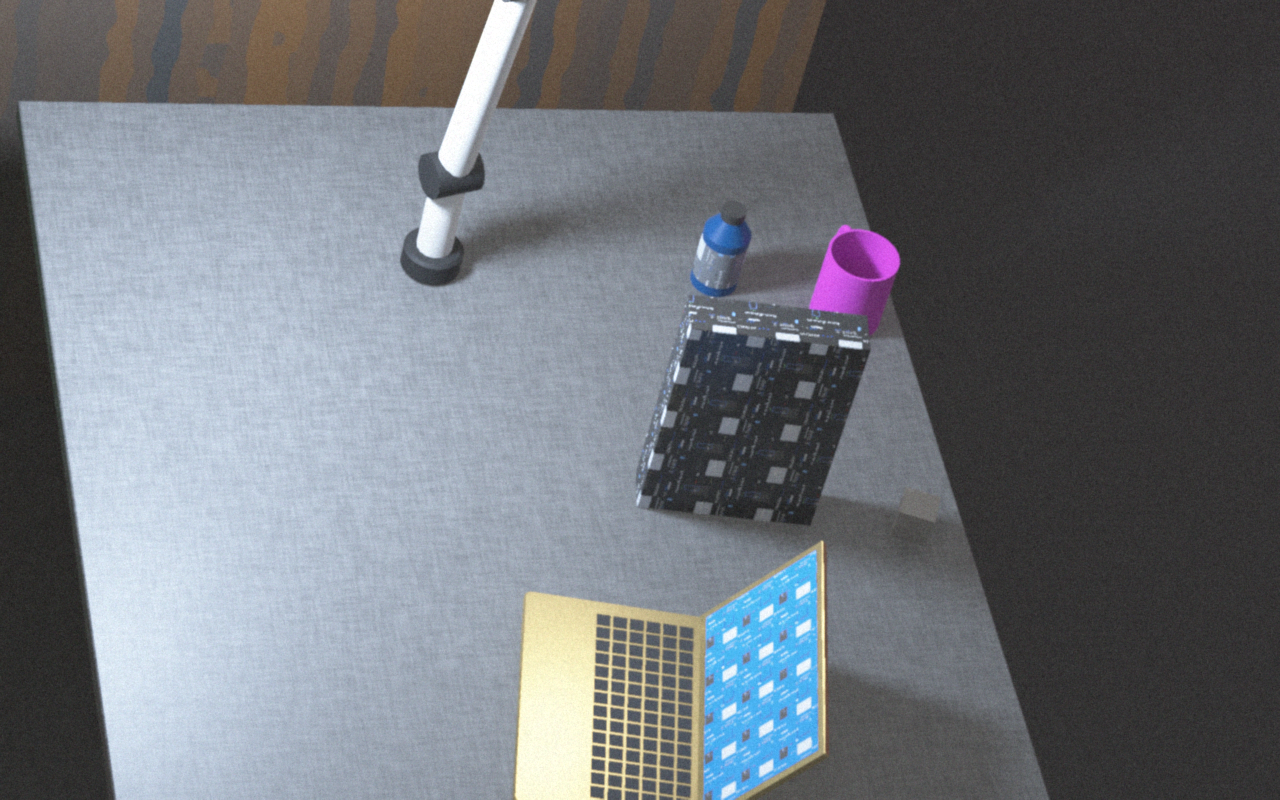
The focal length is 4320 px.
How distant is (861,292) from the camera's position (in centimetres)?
519.8

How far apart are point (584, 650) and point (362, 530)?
0.293 m

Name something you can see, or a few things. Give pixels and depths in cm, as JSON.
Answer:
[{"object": "bottle", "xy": [722, 251], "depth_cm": 520.6}, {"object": "mug", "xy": [856, 275], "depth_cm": 529.4}]

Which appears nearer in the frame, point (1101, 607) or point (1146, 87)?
point (1101, 607)

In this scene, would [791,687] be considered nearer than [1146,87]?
Yes

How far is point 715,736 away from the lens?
4.736 metres

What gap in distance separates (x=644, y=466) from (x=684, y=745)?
1.258ft

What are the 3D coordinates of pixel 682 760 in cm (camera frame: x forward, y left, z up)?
(473.1, -4.7, -39.4)

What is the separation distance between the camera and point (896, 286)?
20.855ft

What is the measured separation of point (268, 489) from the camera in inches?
192.91

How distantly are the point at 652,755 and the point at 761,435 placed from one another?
0.414 meters

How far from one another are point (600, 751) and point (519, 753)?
0.298 ft

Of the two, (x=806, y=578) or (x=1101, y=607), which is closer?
(x=806, y=578)

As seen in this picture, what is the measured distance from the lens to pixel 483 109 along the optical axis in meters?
4.963

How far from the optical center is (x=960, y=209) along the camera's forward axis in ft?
21.328

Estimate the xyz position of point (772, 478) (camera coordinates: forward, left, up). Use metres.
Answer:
(4.967, -0.152, -0.090)

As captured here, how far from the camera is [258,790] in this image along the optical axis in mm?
4602

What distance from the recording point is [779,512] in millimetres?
5010
